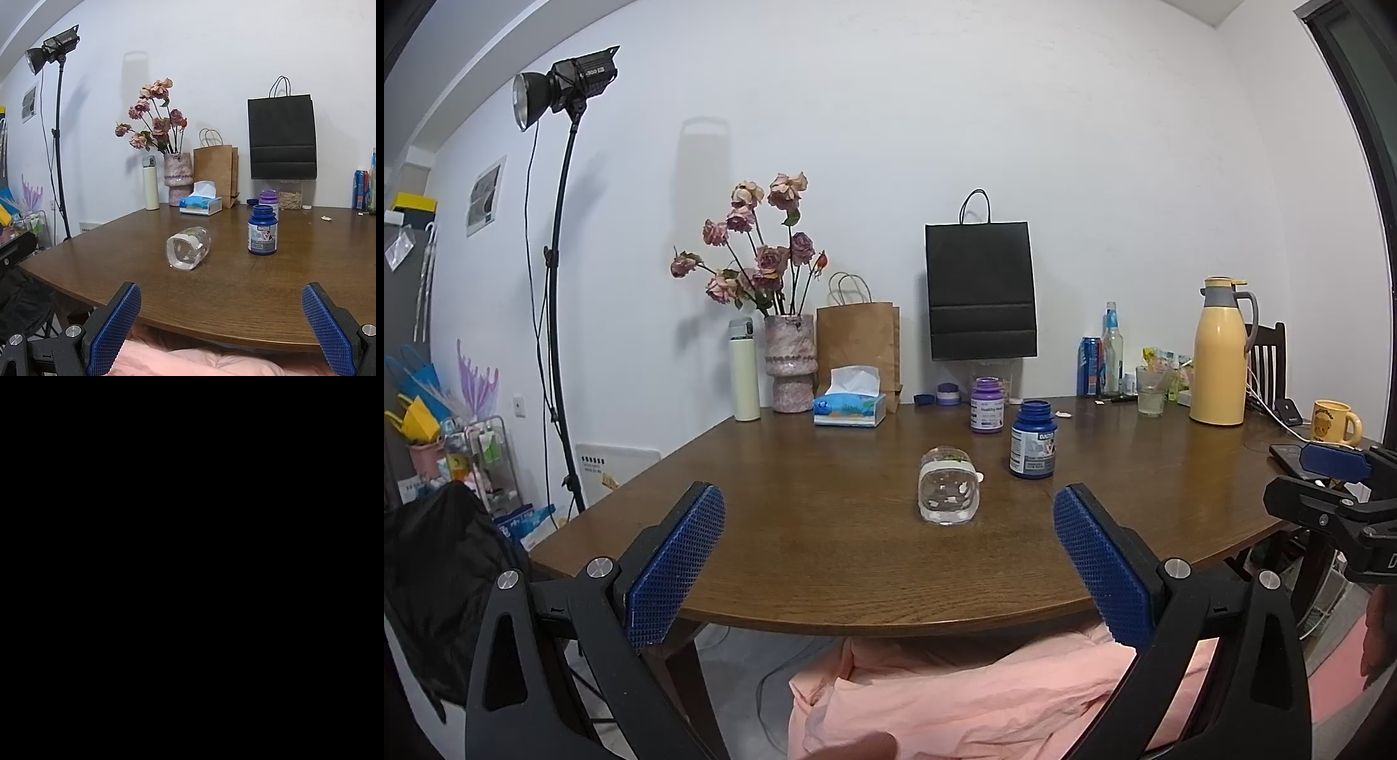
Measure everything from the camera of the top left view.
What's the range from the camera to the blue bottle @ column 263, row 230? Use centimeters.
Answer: 45.3 centimeters.
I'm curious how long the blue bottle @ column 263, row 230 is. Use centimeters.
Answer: 10.5 centimeters.
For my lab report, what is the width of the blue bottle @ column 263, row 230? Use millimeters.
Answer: 62 millimeters.
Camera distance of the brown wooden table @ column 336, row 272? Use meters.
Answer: 0.371 meters.
